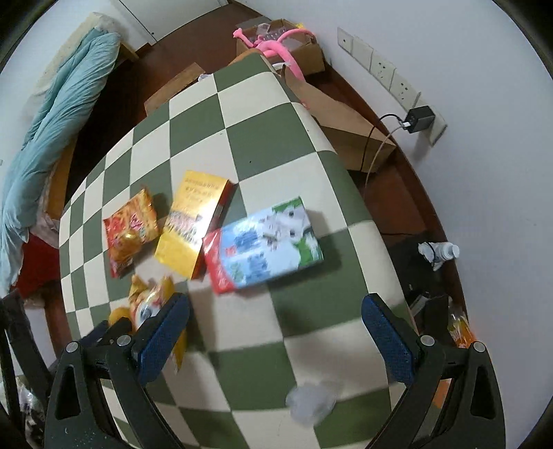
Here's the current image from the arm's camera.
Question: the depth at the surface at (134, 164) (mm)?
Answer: 257 millimeters

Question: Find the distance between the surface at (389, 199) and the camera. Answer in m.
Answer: 0.579 meters

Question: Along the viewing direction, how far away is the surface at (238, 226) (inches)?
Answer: 6.4 inches

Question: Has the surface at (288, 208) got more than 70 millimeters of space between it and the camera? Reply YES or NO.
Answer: YES

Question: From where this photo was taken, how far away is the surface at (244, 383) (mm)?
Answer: 173 millimeters

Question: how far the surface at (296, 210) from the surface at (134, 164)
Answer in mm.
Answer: 264 millimeters

